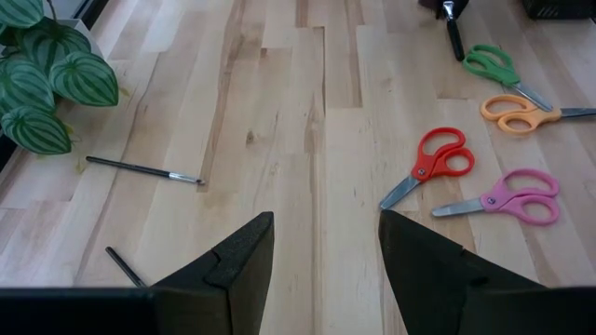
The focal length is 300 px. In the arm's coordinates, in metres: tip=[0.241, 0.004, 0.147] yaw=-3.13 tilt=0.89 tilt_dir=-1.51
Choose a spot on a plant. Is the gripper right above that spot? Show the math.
Plant: pixel (50, 65)
Where the gripper would land: (325, 294)
Error right in the image ≈ -0.274 m
Error up in the image ≈ 0.210 m
Image right, in the arm's axes = (cos(yaw), sin(yaw)) = (cos(-3.13), sin(-3.13)) = (-1.000, -0.012)
Image up, in the arm's axes = (-sin(yaw), cos(yaw)) = (0.012, -1.000)
Move = error right × image right + error up × image up = -0.274 × (-1.000, -0.012) + 0.210 × (0.012, -1.000) = (0.277, -0.207) m
Target = tip + move = (0.241, 0.004) + (0.277, -0.207) = (0.518, -0.203) m
Length of the move = √(0.277² + (-0.207)²) = 0.346 m
Lined up (within 0.02 m)? 0.346 ≥ 0.02, so no
